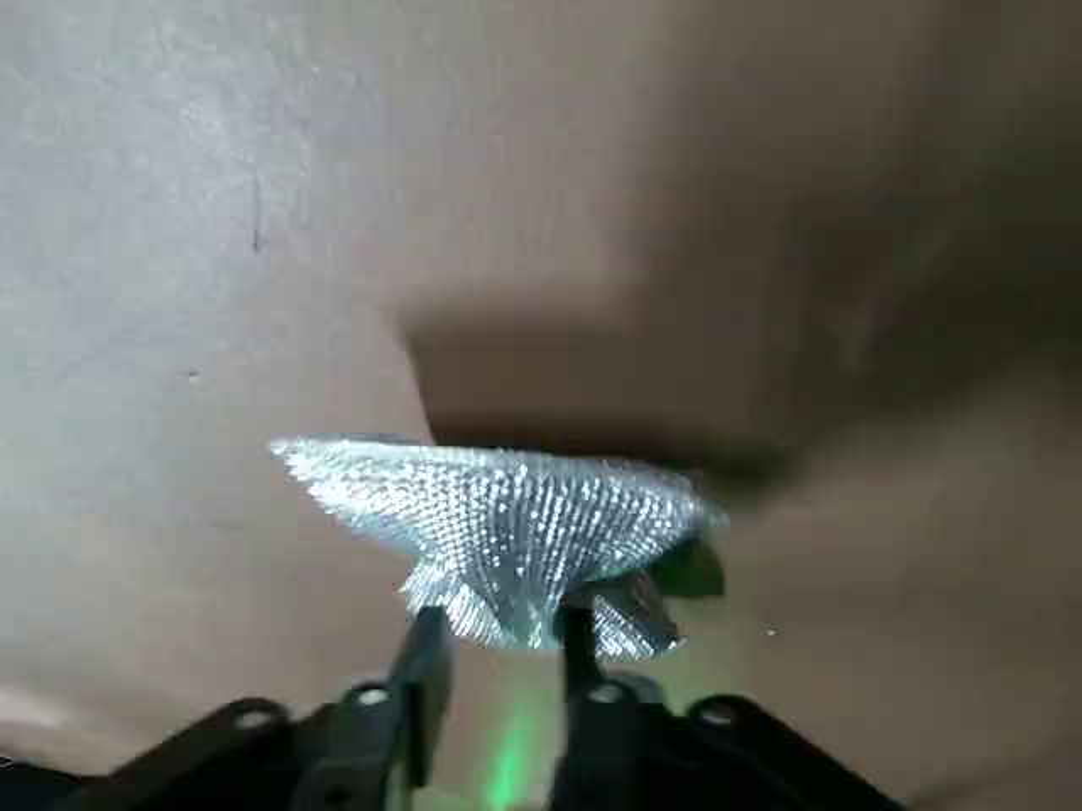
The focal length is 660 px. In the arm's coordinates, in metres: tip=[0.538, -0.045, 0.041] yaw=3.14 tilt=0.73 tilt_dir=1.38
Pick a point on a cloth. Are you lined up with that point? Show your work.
Cloth: at (501, 521)
Where the gripper would land if lowered straight down: (507, 637)
Offset right in the picture ≈ 0.000 m
Offset up in the picture ≈ 0.044 m
Picture right, in the arm's axes = (cos(yaw), sin(yaw)) = (cos(3.14), sin(3.14)) = (-1.000, 0.002)
Picture up, in the arm's axes = (-sin(yaw), cos(yaw)) = (-0.002, -1.000)
Move = offset right * picture right + offset up * picture up = 0.000 * (-1.000, 0.002) + 0.044 * (-0.002, -1.000) = (0.000, -0.044) m
Goal = tip + move = (0.538, -0.045) + (0.000, -0.044) = (0.538, -0.089) m
Distance to move = sqrt(0.000^2 + (-0.044)^2) = 0.044 m
Lined up (within 0.02 m)? 0.044 >= 0.02, so no
